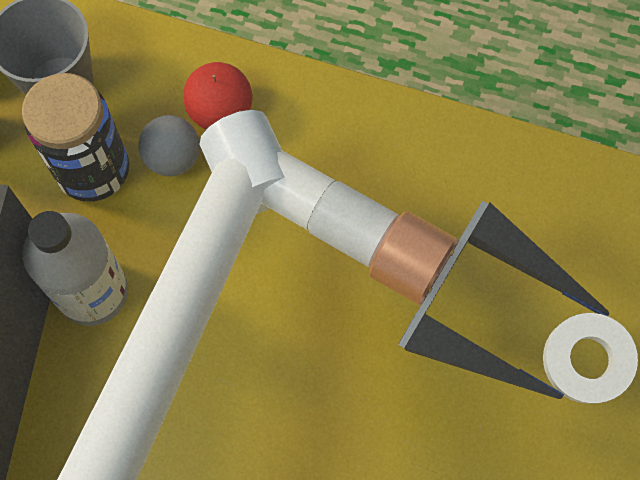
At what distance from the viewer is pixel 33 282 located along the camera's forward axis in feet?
2.812

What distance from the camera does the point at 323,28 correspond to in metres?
2.000

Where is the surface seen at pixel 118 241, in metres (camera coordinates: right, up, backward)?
(-0.188, -0.001, -0.931)

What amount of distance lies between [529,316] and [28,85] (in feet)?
1.632

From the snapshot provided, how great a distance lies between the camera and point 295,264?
924 mm

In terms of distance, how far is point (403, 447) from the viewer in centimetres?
86.8

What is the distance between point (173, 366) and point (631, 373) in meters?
0.340

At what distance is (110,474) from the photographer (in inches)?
24.23

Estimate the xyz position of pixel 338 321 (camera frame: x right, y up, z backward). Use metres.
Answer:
(0.017, -0.074, -0.906)

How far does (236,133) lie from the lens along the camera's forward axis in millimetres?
792

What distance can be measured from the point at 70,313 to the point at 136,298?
2.64 inches

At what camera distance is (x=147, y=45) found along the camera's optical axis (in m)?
1.001

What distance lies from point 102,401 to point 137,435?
0.112 feet

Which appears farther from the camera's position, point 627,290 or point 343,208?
point 627,290

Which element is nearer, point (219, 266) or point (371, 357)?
point (219, 266)

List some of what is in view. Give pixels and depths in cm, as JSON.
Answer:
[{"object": "ball", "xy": [169, 145], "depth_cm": 90.5}, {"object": "jar", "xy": [75, 136], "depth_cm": 82.4}]

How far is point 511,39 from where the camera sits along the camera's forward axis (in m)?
1.994
